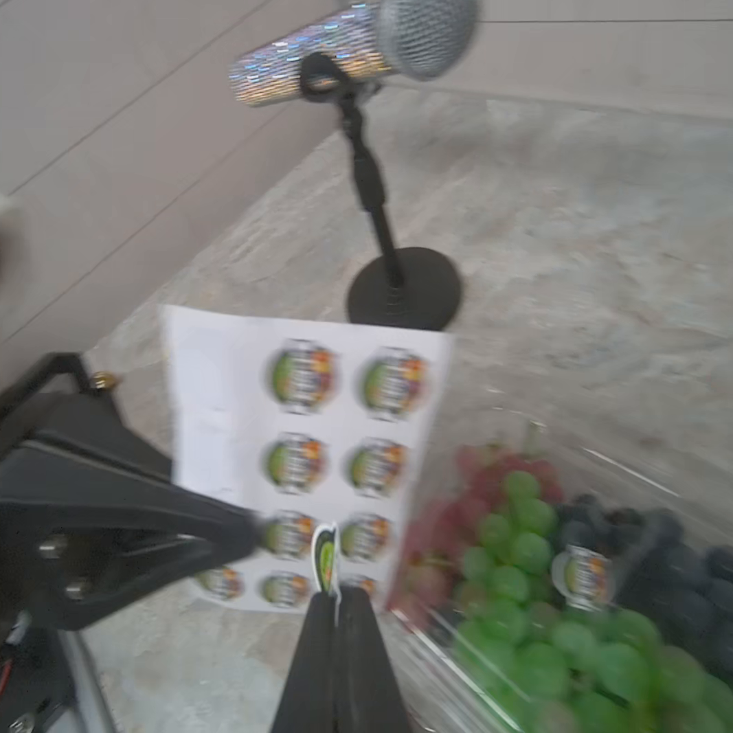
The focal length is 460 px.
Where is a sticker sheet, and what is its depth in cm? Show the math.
Location: (306, 402)
Edge pixels: (175, 454), (417, 478)
Apparent size = sqrt((417 - 175)^2 + (478 - 454)^2) = 243 px
True size: about 7.7 cm
Distance = focal length * true size / apparent size = 460 * 7.7 / 243 = 14.6 cm
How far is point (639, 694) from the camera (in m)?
0.187
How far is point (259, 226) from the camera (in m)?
0.632
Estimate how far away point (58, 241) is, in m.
0.592
